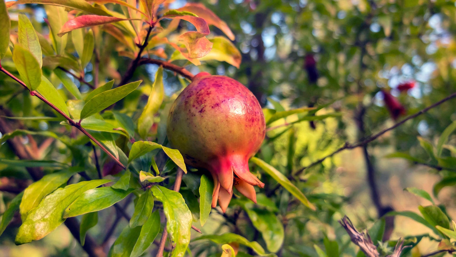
Q1. In the real world, how wide is the thin twig at (137, 59)?
A1. 0.4 cm

Q2. For this photo, is the thin twig at (137, 59) or the red-tinged leaf at (87, 22) closer to the camera?
A2. the red-tinged leaf

Q3. Let me know the length of the red-tinged leaf at (87, 22).
A3. 5.3 cm

Q4. which is bigger between the ripening pomegranate at (219, 132) and the green leaf at (52, 211)
A4. the ripening pomegranate

Q5. Please give distance of the green leaf at (52, 211) from the ripening pomegranate at (219, 132).
A5. 12.5 cm

Q6. Measure the width of the ripening pomegranate at (219, 132) from the image.
A6. 6.7 cm

